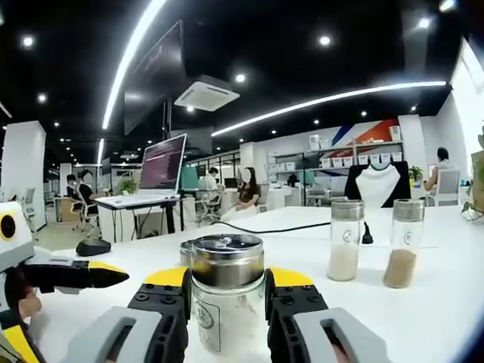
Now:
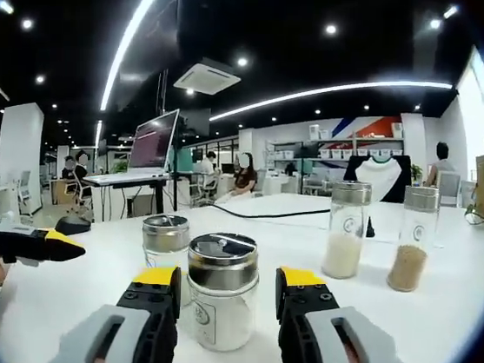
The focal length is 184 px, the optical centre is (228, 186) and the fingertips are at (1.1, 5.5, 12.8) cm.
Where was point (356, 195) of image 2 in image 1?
[352, 213]
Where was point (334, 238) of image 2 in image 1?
[335, 248]
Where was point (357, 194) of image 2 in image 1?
[352, 211]
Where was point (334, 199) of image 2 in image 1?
[333, 215]
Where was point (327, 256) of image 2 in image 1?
[330, 263]
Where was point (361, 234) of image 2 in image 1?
[358, 243]
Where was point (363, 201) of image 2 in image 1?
[358, 217]
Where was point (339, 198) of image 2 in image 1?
[337, 215]
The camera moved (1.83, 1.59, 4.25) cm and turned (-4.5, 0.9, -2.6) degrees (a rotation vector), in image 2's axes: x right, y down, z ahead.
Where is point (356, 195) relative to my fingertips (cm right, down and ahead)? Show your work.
Match in image 1: (352, 213)
Lens distortion: too large to triangulate
Depth ≈ 17.0 cm
Right of the camera ≈ 14.4 cm
Down from the camera ≈ 1.0 cm
Offset = (right, down, depth) - fingertips = (14.4, 1.0, 17.0) - (1.1, 5.5, 12.8) = (13.3, -4.5, 4.2) cm
Between the fingers? no
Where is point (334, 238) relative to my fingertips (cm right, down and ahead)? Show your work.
Match in image 1: (335, 248)
Lens distortion: too large to triangulate
Depth ≈ 19.2 cm
Right of the camera ≈ 12.9 cm
Down from the camera ≈ 6.3 cm
Offset = (right, down, depth) - fingertips = (12.9, 6.3, 19.2) - (1.1, 5.5, 12.8) = (11.8, 0.8, 6.4) cm
Between the fingers? no
